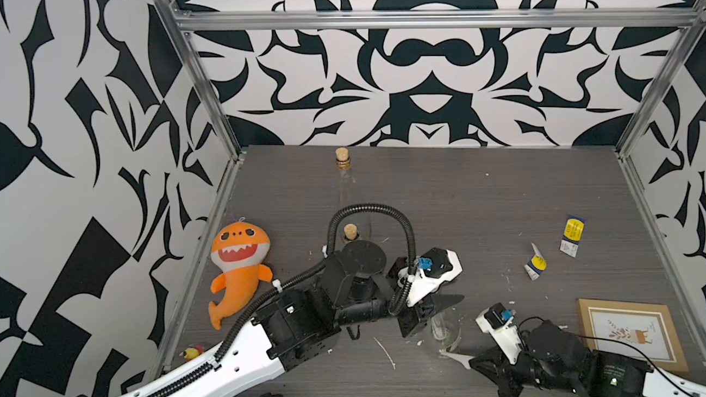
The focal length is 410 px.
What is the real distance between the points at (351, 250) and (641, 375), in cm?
43.8
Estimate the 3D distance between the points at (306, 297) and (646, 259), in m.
0.868
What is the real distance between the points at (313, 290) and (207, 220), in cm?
72.8
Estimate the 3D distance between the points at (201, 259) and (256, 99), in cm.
45.0
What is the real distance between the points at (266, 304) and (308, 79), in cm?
73.1
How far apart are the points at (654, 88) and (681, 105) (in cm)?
8.8
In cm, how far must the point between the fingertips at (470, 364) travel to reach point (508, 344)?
10.9
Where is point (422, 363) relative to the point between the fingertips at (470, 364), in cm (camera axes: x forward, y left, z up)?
9.1, 8.6, -3.6
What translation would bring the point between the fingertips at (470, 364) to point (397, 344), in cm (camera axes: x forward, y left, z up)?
11.1, 13.9, -0.3
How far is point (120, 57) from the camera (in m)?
0.790
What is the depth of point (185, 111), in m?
1.026
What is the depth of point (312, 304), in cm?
53.0
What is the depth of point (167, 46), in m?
0.957
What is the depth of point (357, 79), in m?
1.083
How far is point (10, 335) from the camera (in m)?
0.572
